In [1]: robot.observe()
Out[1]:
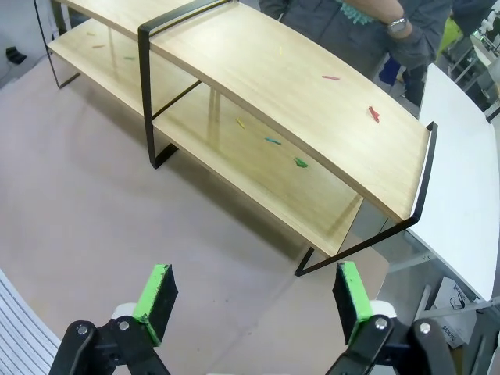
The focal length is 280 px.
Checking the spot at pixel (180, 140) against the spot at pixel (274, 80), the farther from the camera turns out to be the spot at pixel (180, 140).
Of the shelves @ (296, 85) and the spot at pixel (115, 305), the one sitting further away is the spot at pixel (115, 305).
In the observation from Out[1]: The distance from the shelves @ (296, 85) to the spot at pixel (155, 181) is 394 millimeters.
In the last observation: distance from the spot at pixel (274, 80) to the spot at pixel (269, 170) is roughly 188 millimeters
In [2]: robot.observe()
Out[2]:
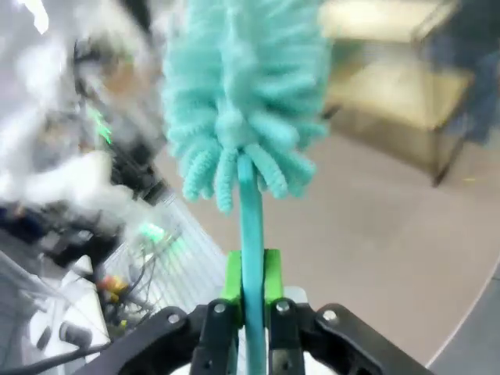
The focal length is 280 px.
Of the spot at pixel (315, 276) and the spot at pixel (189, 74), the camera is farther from the spot at pixel (315, 276).
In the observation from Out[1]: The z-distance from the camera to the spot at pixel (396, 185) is 310 millimeters.
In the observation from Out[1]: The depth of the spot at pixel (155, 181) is 602 millimeters.
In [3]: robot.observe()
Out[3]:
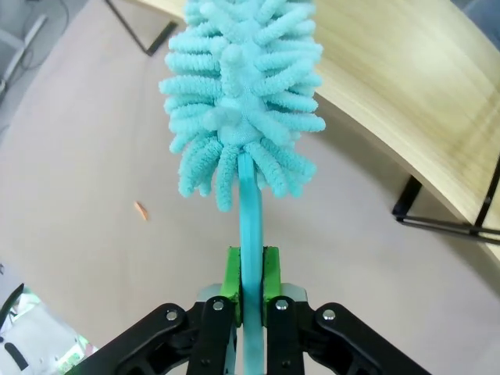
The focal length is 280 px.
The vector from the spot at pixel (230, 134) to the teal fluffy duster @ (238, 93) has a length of 16 millimeters.
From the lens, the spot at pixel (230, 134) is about 105 millimeters away.
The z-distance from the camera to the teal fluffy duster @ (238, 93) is 102 millimeters.
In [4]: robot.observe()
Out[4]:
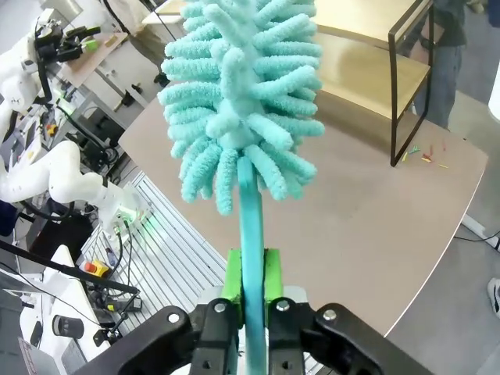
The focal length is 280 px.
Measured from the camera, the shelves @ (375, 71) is 547 millimeters away.
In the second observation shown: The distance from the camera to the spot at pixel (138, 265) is 1031 millimeters.
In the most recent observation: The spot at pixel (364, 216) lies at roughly 591 millimeters from the camera.
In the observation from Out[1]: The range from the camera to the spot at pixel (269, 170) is 491 millimeters.
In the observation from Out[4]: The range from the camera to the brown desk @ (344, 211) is 615 millimeters.
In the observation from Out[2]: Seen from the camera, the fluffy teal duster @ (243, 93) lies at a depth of 101 millimeters.
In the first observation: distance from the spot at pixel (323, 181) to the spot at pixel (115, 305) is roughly 466 millimeters
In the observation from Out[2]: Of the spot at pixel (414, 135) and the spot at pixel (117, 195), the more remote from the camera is the spot at pixel (117, 195).
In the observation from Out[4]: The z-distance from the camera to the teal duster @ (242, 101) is 103 millimeters.
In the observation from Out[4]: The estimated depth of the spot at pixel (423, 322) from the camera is 1066 millimeters.
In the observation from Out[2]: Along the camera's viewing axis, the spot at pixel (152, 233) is 1035 millimeters out.
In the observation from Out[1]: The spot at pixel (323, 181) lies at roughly 507 millimeters from the camera.
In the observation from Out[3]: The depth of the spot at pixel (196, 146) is 114 millimeters.
